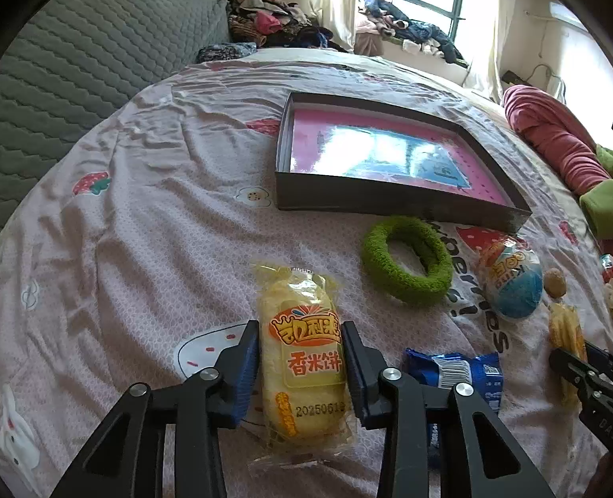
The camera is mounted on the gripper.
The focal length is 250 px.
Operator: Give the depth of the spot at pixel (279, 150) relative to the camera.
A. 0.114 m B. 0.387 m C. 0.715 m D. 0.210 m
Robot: D. 0.210 m
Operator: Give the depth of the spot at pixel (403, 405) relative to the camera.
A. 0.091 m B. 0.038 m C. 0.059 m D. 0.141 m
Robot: C. 0.059 m
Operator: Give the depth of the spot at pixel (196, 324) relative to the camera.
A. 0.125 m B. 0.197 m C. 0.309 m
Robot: A. 0.125 m
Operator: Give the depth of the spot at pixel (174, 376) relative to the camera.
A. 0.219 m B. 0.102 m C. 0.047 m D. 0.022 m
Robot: B. 0.102 m
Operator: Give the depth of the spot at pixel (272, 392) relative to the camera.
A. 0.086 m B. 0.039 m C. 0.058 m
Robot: A. 0.086 m
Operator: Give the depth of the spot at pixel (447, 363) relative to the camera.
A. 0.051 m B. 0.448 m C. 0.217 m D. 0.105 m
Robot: D. 0.105 m
